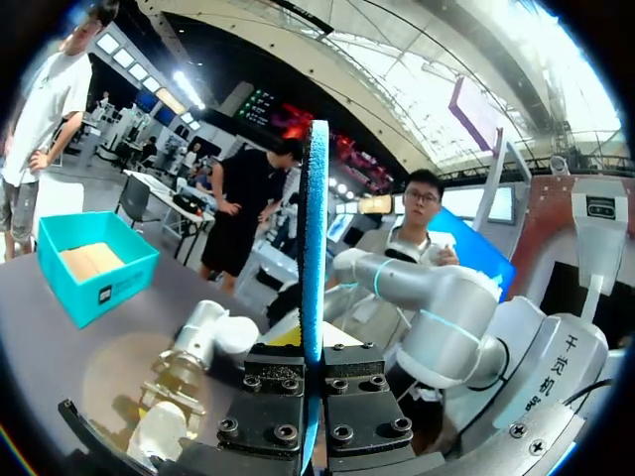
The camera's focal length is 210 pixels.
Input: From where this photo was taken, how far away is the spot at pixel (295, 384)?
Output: Close to 66mm.
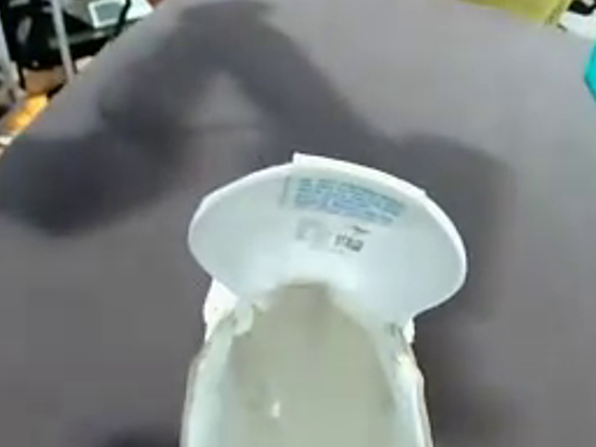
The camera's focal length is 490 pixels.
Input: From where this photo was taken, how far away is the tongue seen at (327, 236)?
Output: Close to 144mm.
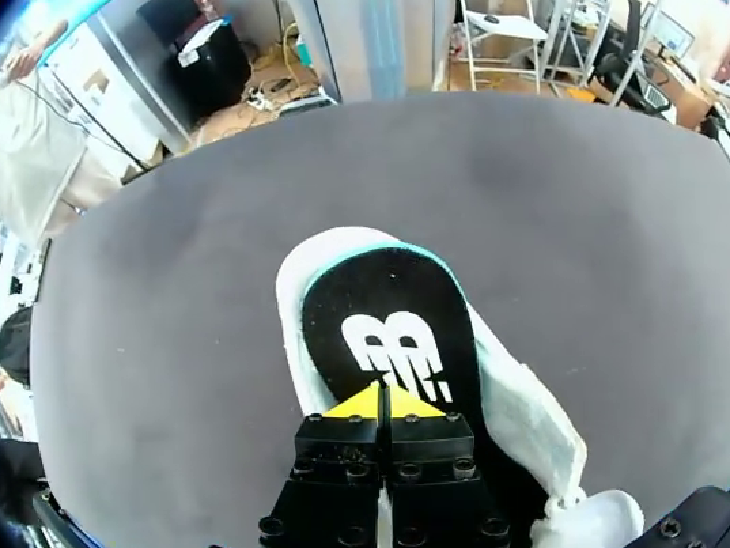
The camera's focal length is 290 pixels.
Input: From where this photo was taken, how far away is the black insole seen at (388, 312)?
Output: Close to 91mm.
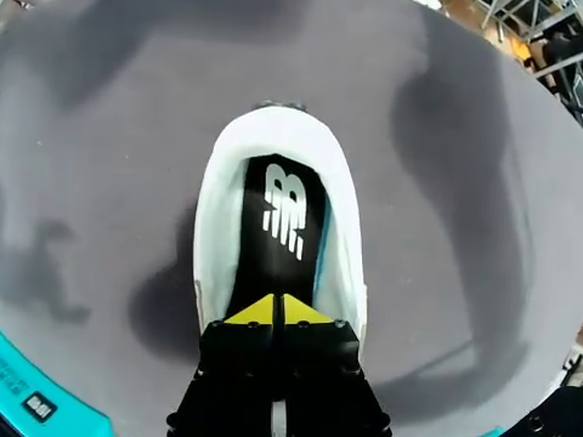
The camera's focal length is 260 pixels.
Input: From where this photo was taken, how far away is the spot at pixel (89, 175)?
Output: Close to 197mm.
